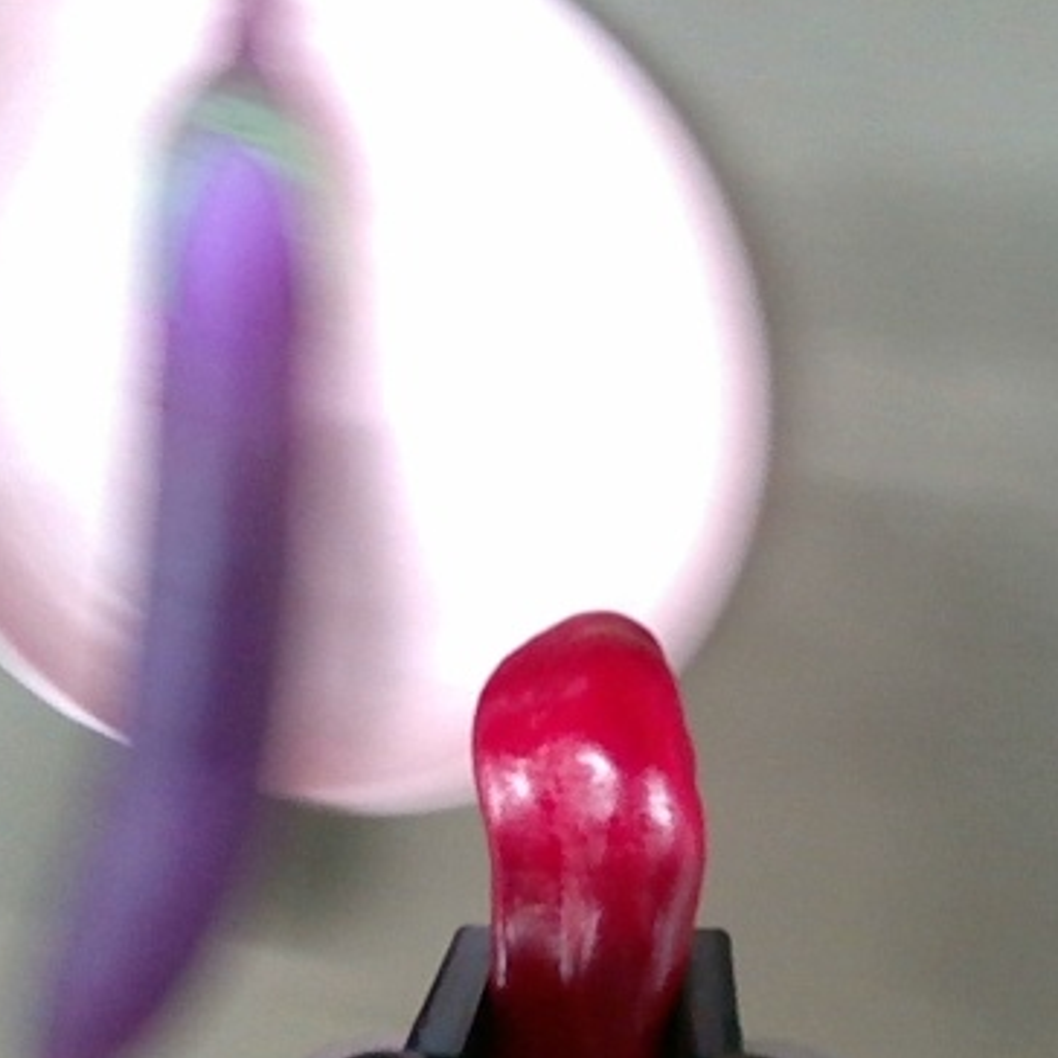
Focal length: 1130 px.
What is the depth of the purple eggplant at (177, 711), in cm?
23.8
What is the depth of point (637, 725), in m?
0.128
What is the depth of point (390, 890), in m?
0.313
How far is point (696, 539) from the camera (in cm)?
24.3
